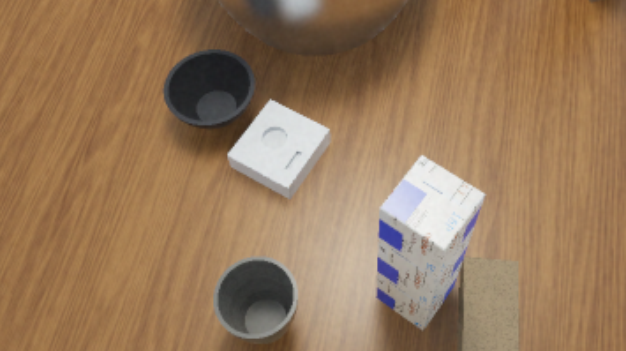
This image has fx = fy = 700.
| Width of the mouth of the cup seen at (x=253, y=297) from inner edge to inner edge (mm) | 56 millimetres |
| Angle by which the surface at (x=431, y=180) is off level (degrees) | 0 deg |
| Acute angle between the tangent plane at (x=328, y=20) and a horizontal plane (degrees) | 82 deg |
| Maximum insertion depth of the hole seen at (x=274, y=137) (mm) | 7 millimetres |
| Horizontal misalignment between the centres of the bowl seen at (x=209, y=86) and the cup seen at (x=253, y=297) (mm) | 209 millimetres |
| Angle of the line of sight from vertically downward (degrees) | 28 deg |
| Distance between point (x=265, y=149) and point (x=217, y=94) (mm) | 88 millimetres |
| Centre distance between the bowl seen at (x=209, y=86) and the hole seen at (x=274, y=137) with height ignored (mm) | 73 millimetres |
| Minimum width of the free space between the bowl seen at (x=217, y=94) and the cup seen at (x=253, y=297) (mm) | 138 millimetres |
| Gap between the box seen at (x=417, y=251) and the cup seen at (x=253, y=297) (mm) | 59 millimetres |
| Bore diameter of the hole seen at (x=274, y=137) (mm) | 23 millimetres |
